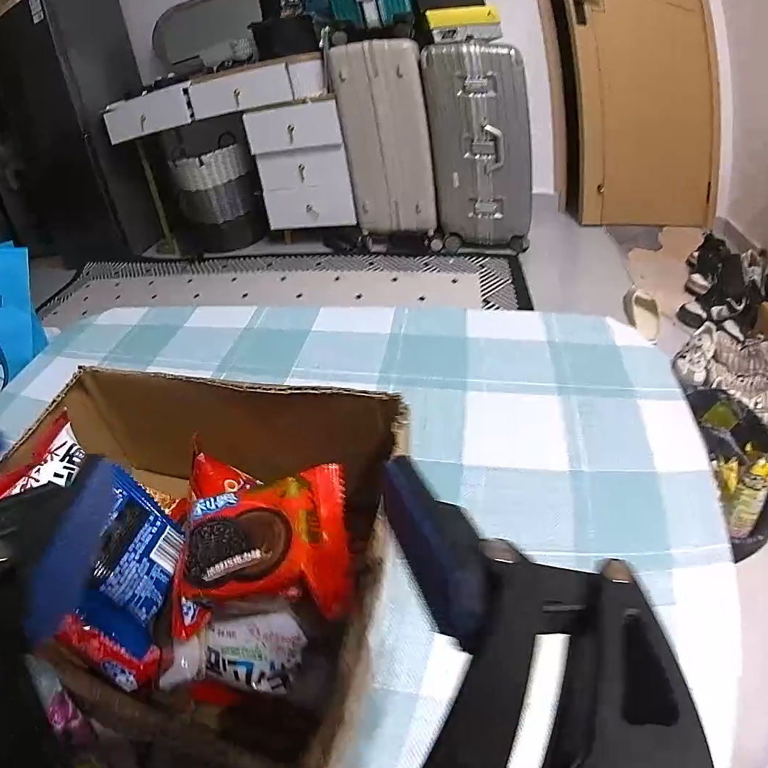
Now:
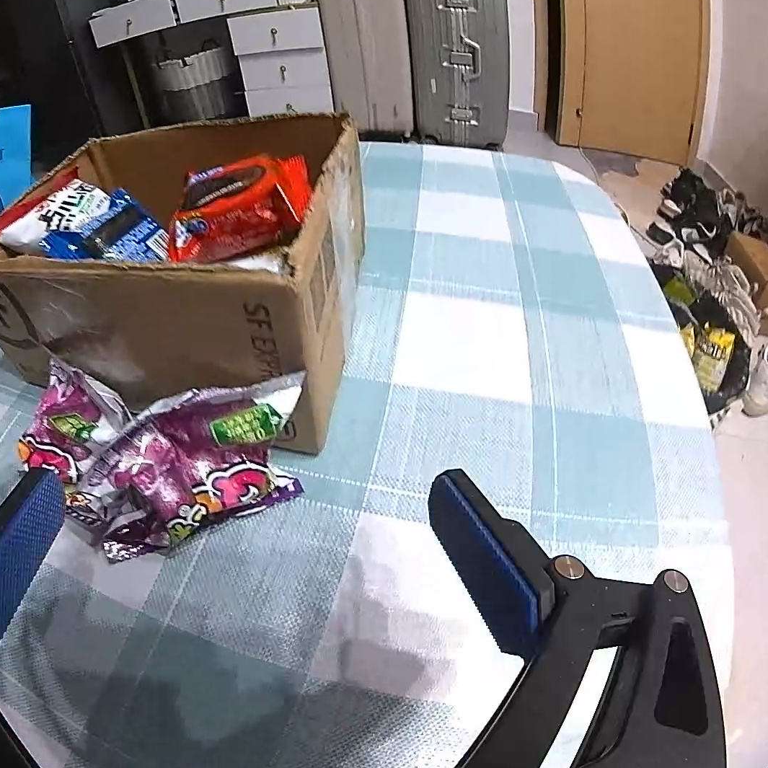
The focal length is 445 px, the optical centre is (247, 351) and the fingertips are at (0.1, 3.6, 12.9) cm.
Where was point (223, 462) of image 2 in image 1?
out of view
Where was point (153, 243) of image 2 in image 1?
[158, 553]
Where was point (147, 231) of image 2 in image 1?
[149, 539]
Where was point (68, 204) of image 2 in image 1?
[61, 477]
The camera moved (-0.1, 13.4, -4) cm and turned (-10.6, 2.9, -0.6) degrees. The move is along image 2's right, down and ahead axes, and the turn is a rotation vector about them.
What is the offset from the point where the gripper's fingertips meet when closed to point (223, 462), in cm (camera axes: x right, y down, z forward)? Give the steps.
Match in image 1: out of view, so can't triangulate
Depth by eye ≈ 18.7 cm
Right of the camera = (x - centre x) * depth / focal length = (223 - 247) * 18.7 / 445 = -1.0 cm
Down from the camera = (y - centre y) * depth / focal length = (462 - 351) * 18.7 / 445 = 4.7 cm
Offset = (right, down, depth) - fingertips = (-1.0, 4.7, 18.7) - (0.1, 3.6, 12.9) = (-1.1, 1.1, 5.8) cm
Between the fingers? no
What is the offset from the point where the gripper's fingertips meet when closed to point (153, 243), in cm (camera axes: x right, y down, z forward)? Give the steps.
Match in image 1: (158, 553)
Lens distortion: too large to triangulate
Depth by eye ≈ 26.9 cm
Right of the camera ≈ -5.9 cm
Down from the camera ≈ -6.8 cm
Offset = (right, down, depth) - fingertips = (-5.9, -6.8, 26.9) - (0.1, 3.6, 12.9) = (-6.0, -10.4, 14.0) cm
Between the fingers? no
